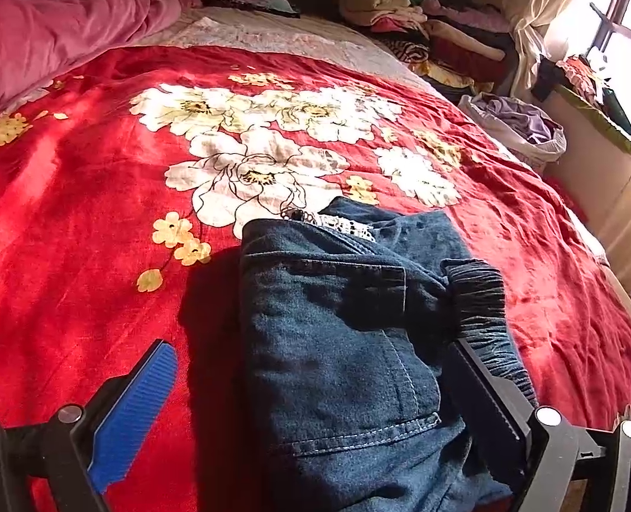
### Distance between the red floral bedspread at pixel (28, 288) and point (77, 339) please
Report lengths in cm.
roughly 5.3 centimeters

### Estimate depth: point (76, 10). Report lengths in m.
Estimated at 0.379 meters.

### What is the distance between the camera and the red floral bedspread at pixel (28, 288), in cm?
It's 15.5 centimeters away.

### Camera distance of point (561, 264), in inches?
13.6 inches from the camera.

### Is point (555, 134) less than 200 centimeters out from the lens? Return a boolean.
True

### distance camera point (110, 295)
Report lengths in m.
Approximately 0.173 meters.

